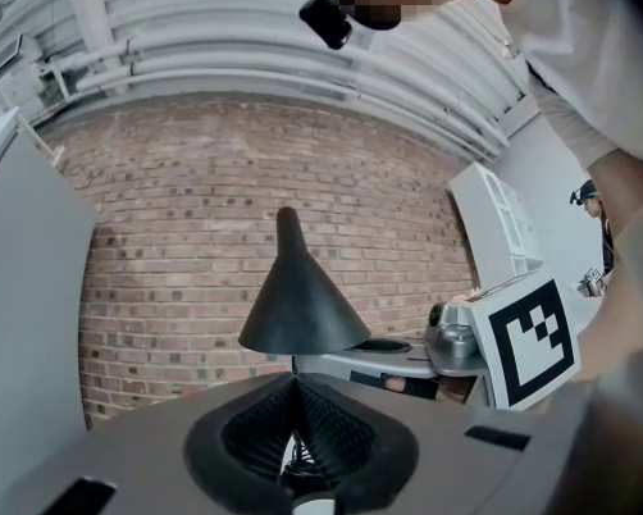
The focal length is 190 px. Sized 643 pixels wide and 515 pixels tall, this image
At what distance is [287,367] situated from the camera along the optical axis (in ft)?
2.117

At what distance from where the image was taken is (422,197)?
124.6cm

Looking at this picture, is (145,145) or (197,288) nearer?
(197,288)

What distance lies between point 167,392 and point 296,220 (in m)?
0.753

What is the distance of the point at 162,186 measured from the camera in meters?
0.692

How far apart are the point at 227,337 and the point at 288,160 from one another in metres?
0.896

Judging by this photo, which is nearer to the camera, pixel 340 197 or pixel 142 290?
pixel 142 290

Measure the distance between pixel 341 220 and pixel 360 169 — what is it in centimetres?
41.6

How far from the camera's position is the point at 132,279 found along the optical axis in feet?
1.761

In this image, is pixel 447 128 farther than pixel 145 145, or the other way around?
pixel 447 128

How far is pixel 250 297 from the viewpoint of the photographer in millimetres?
682

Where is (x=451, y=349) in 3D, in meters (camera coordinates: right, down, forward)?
(0.080, 0.053, 0.100)

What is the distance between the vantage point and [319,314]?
0.162m

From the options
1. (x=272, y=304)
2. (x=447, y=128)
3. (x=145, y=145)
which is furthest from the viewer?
(x=447, y=128)

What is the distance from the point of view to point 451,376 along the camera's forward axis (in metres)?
0.084

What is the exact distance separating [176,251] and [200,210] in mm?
206

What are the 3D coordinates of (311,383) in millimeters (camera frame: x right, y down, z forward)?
(-4, 66, 88)

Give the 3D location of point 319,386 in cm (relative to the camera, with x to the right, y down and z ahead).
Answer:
(0.1, 6.4, 8.5)

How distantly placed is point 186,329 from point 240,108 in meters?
1.307

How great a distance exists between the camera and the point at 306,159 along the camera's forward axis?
1.009 metres

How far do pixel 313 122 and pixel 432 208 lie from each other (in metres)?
0.967

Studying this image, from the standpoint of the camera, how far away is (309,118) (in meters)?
1.163

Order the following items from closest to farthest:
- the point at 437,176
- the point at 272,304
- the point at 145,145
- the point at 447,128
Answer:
the point at 272,304, the point at 145,145, the point at 437,176, the point at 447,128
